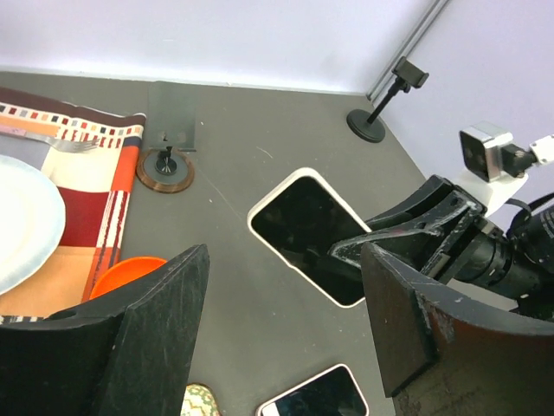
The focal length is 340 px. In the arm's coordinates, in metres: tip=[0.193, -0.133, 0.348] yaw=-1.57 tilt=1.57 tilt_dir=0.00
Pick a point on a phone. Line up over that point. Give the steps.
Phone: pixel (303, 217)
Spot straight below the gripper: (177, 398)
Offset right in the image ≈ 0.051 m
Offset up in the image ≈ 0.099 m
Image right, in the arm's axes = (cos(yaw), sin(yaw)) = (cos(-1.57), sin(-1.57)) = (0.001, -1.000)
Image up, in the arm's axes = (-sin(yaw), cos(yaw)) = (1.000, 0.001)
Move = offset right × image right + offset up × image up = 0.051 × (0.001, -1.000) + 0.099 × (1.000, 0.001) = (0.099, -0.051) m
New position = tip + move = (0.193, -0.133) + (0.099, -0.051) = (0.292, -0.184) m
Length of the move = √(0.099² + (-0.051)²) = 0.111 m
Lined up to begin with (within 0.02 m)? 0.111 ≥ 0.02, so no
